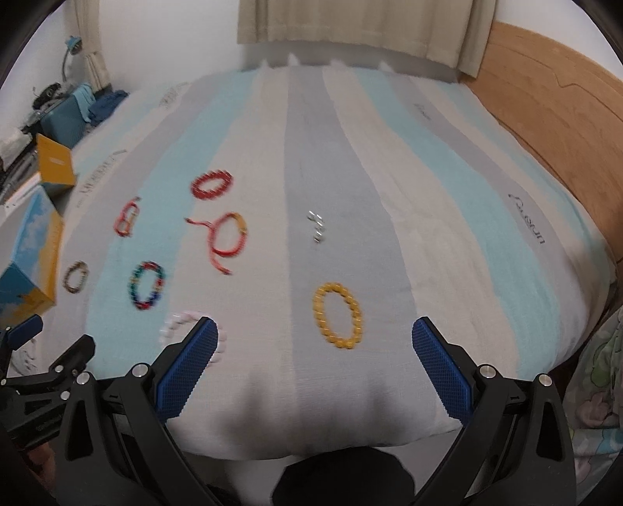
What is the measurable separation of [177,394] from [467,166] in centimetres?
64.8

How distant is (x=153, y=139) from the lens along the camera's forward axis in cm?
51.5

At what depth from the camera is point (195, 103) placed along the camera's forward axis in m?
0.681

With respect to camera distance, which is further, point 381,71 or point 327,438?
point 381,71

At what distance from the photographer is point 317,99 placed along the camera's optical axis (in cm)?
68.0

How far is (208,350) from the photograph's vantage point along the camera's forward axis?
0.096 metres

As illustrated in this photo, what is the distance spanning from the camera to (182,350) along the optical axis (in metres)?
0.077

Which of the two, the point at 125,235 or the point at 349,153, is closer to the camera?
the point at 125,235

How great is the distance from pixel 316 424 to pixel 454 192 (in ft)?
1.460

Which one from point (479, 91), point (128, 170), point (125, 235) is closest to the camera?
point (125, 235)

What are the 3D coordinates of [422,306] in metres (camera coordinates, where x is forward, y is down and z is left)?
(0.263, 0.063, -0.125)

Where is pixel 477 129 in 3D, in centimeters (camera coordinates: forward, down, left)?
(68.1, -47.9, -61.7)

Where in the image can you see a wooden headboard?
(553, 105)

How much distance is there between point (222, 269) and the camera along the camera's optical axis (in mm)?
272

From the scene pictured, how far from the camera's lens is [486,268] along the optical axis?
298 millimetres

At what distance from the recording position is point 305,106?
0.633 meters

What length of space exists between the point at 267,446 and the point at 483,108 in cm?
143.6

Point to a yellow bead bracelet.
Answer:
[338, 314]

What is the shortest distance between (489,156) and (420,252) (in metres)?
0.536
